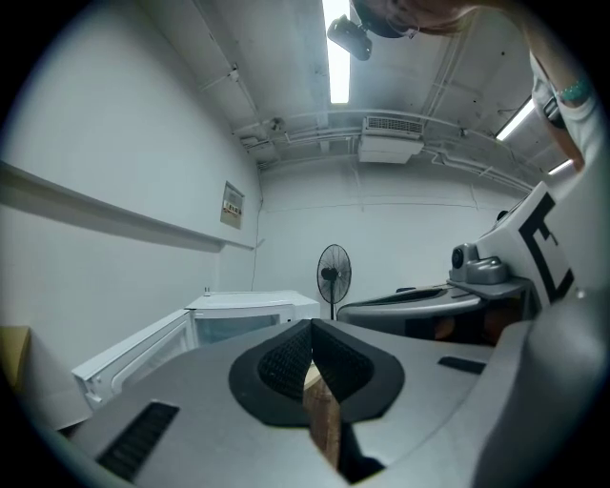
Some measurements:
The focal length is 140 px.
Would you say pixel <368, 199> sits under 5 meters away from the camera?
A: Yes B: No
A
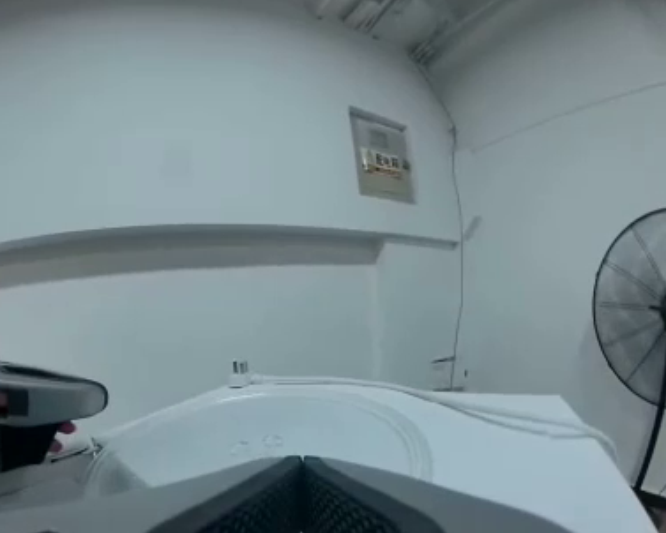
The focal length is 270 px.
Would you say pixel <502, 136> sits under 1.3 meters away from the camera?
A: No B: Yes
A
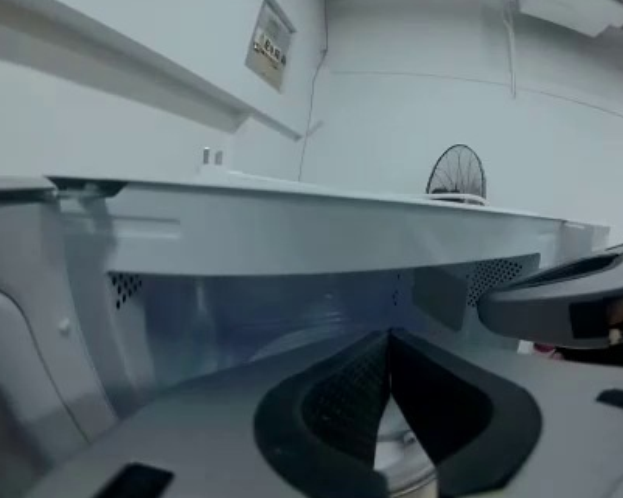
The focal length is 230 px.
Would you say pixel <389, 151> sits under 0.85 meters away from the camera?
A: No B: Yes
A
